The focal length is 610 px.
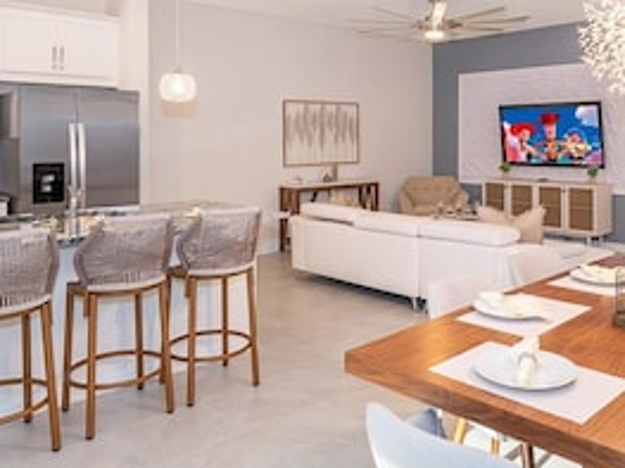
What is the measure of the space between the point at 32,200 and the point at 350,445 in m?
3.42

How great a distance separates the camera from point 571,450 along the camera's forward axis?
138cm

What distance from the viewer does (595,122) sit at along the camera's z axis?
23.4ft

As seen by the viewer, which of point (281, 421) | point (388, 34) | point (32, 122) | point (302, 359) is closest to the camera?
point (281, 421)

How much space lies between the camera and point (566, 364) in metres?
1.68

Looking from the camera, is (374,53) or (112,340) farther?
(374,53)

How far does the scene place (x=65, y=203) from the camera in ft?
17.5

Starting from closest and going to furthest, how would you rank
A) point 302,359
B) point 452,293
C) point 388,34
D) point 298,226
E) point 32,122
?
point 452,293 < point 302,359 < point 32,122 < point 298,226 < point 388,34

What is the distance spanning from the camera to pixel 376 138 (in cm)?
837

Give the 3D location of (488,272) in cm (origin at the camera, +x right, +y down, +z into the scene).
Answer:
(128, 25, 437)

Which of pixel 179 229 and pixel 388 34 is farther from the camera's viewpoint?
pixel 388 34

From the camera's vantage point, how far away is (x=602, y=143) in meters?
7.18

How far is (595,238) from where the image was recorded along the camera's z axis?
7.32 metres

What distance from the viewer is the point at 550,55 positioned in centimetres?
744

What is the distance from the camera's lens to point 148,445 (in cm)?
313

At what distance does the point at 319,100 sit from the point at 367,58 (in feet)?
3.38

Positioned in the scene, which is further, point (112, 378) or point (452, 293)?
point (112, 378)

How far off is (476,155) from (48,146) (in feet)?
18.4

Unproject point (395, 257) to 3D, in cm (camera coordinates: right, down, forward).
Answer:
(70, 16, 501)

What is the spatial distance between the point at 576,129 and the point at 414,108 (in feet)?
7.92

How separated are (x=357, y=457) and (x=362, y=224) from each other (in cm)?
262

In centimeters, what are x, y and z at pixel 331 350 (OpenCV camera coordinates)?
(16, 72, 421)

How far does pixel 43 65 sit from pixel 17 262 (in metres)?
3.04
